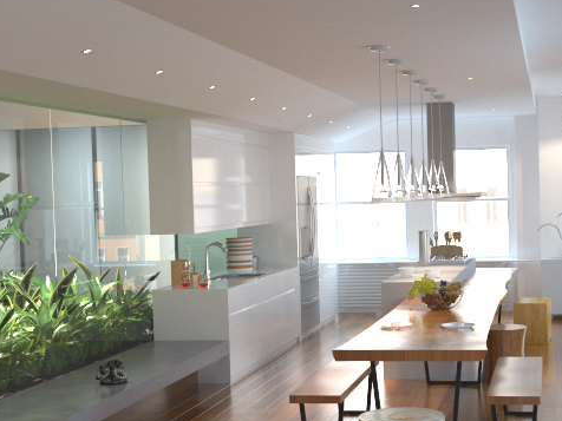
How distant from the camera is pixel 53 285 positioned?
24.5 ft

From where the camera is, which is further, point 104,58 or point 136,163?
point 136,163

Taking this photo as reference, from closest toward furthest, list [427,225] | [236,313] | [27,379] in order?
1. [27,379]
2. [236,313]
3. [427,225]

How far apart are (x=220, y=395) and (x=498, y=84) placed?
360 centimetres

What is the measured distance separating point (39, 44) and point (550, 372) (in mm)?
5503

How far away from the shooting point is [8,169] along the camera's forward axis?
691 cm

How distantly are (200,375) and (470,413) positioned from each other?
2.65m

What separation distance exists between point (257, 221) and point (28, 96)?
14.8 feet

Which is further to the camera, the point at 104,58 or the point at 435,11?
the point at 104,58

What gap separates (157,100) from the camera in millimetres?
7393

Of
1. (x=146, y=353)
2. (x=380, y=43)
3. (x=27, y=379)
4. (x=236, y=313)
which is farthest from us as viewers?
(x=236, y=313)

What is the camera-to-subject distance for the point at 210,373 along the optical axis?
9046 mm

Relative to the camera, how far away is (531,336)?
10.4 meters

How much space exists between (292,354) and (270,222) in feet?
5.41

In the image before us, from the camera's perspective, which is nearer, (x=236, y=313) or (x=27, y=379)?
(x=27, y=379)

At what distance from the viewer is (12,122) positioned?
6972 millimetres

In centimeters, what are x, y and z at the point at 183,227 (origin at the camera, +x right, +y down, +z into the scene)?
(-82, 14, 908)

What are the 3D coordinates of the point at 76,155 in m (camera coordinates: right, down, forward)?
(-1.48, -0.40, 7.85)

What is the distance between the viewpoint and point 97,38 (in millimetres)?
5452

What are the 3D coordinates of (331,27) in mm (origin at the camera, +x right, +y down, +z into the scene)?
(281, -1015, 5832)

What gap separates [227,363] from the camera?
9.01 metres

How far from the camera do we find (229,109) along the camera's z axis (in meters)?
8.65

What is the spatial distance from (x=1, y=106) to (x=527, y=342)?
5926mm
